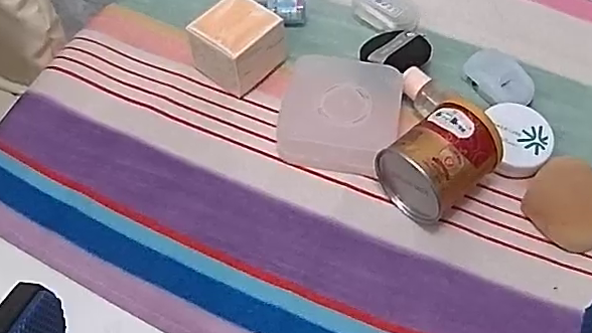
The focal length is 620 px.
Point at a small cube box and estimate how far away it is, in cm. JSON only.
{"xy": [240, 41], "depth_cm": 42.0}
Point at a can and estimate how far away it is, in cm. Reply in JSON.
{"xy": [429, 168], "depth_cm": 35.0}
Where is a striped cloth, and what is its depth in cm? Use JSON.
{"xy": [144, 182], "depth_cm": 40.0}
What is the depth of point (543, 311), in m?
0.347
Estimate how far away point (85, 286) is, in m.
0.351
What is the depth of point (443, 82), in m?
0.461
